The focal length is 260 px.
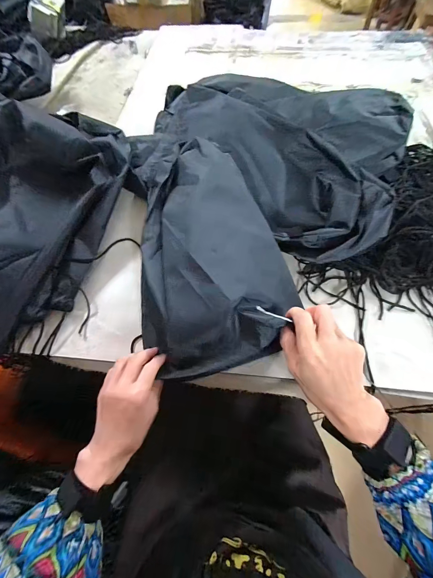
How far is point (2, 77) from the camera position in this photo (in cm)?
64.3

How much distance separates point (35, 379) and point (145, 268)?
86.8cm

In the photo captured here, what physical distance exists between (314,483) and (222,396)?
21.7 centimetres

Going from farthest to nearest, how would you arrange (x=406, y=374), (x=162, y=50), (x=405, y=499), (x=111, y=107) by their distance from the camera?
(x=162, y=50) → (x=111, y=107) → (x=406, y=374) → (x=405, y=499)

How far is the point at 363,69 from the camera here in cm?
76.8

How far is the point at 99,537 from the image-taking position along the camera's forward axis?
0.292m

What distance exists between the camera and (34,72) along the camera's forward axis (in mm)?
680

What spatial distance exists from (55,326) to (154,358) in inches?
7.44

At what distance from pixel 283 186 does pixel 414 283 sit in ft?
0.913

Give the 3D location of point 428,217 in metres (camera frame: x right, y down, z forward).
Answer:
(0.367, -0.124, 0.456)

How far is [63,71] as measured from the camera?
0.826 m

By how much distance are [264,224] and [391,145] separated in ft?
1.117

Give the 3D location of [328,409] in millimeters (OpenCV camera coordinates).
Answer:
(124, 133, 291)

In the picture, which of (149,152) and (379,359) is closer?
(379,359)

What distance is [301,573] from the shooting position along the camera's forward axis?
35.8 cm

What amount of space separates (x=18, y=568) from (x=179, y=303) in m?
0.307

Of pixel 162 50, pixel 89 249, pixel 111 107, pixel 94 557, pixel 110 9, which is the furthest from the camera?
pixel 110 9

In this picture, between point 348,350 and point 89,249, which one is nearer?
point 348,350

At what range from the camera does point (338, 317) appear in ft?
1.383

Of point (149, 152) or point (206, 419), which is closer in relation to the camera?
point (206, 419)

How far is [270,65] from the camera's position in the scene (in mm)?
801

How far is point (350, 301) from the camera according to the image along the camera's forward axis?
0.431 m

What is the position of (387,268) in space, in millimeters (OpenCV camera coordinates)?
(287, -35, 442)
